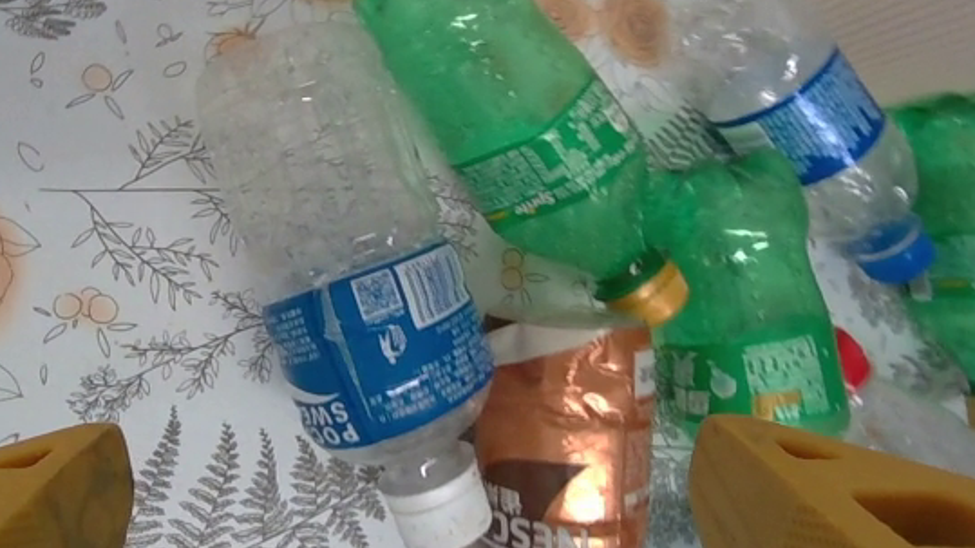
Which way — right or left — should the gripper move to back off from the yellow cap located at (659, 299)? Left.
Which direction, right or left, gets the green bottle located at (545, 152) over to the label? Left.
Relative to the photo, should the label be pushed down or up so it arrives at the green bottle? Up.
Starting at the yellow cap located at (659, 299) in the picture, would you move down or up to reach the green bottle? Up.
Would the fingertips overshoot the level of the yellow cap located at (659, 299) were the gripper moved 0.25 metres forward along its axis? Yes.
